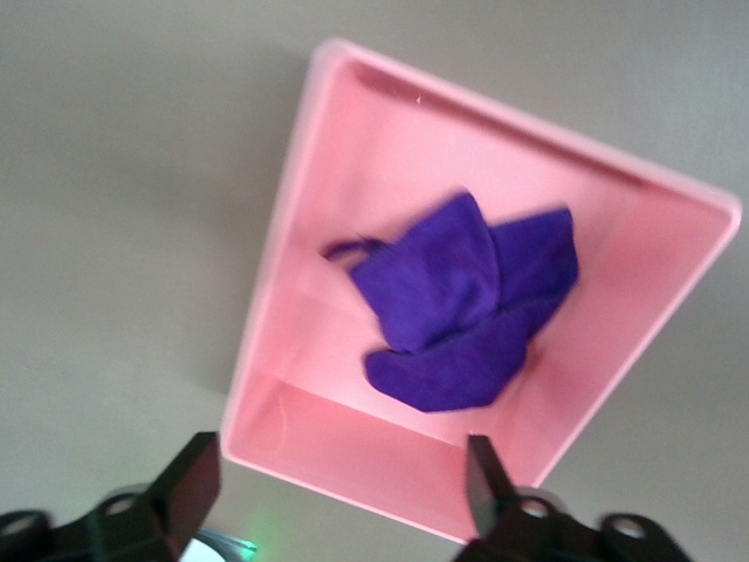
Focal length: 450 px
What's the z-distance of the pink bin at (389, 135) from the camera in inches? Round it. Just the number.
14
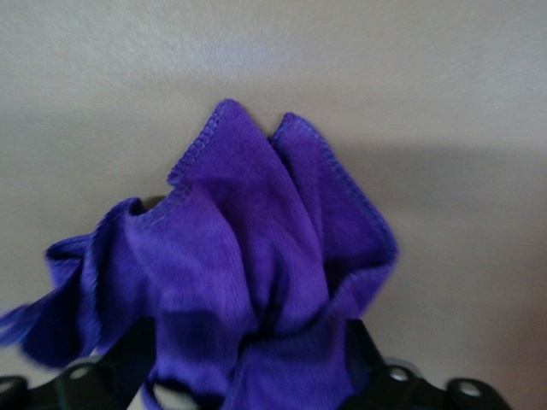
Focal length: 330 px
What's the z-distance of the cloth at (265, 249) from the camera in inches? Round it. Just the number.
6
